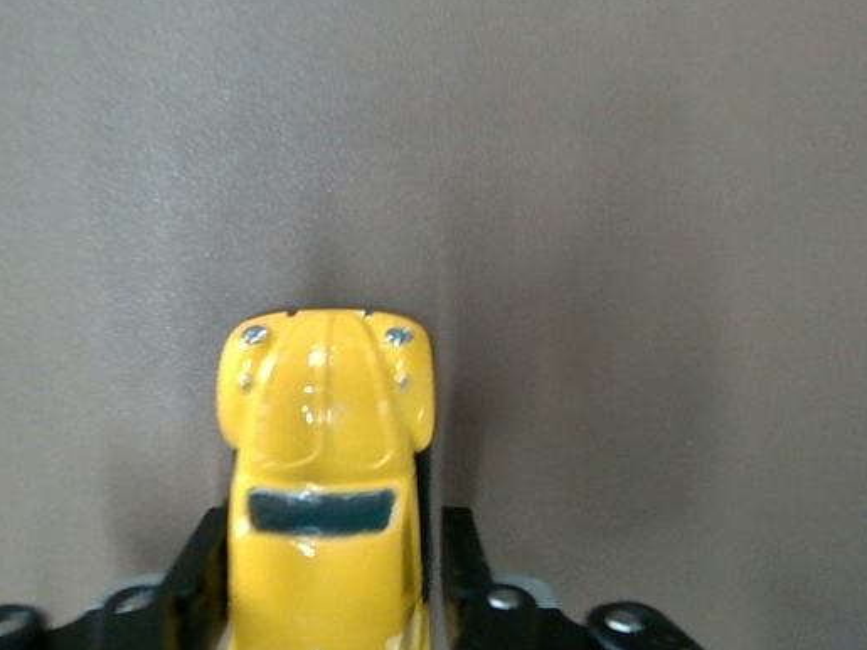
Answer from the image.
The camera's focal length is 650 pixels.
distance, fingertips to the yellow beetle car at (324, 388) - 54 millimetres.
